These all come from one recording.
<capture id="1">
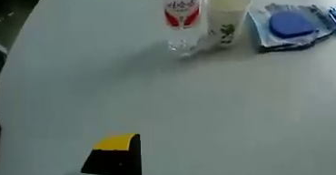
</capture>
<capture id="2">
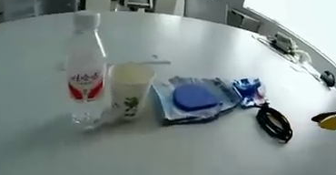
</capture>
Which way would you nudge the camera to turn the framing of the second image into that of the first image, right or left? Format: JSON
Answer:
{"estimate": "left"}
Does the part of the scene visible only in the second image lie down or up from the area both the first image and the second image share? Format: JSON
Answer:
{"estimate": "up"}
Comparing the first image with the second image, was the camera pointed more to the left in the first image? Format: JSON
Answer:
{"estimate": "yes"}
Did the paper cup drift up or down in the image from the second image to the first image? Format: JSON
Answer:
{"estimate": "up"}
